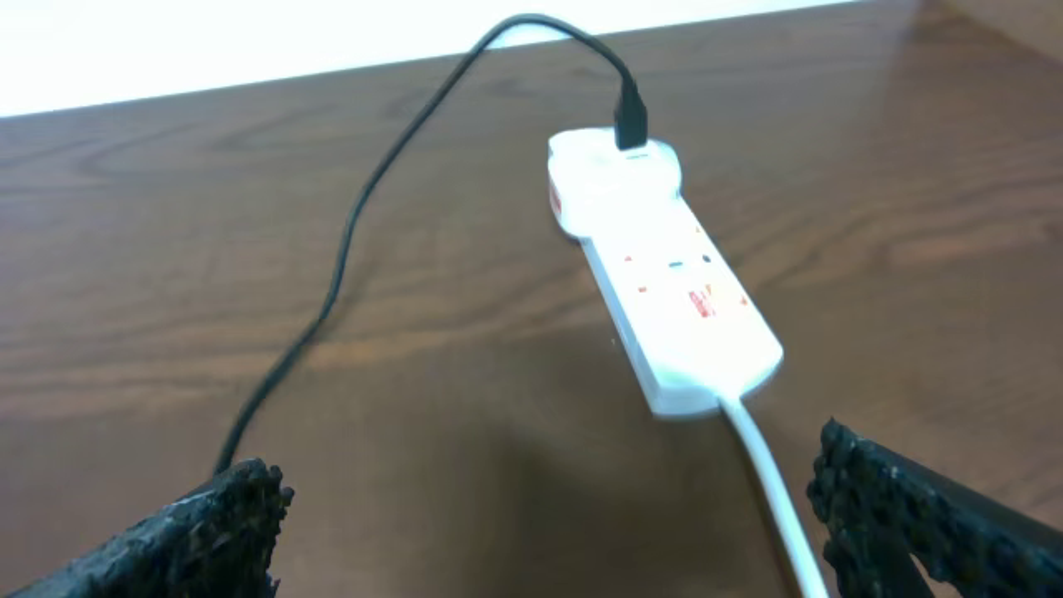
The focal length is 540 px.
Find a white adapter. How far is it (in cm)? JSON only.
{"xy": [703, 348], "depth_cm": 24.2}
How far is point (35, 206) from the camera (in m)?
0.388
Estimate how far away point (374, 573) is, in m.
0.209
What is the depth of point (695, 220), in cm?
31.0
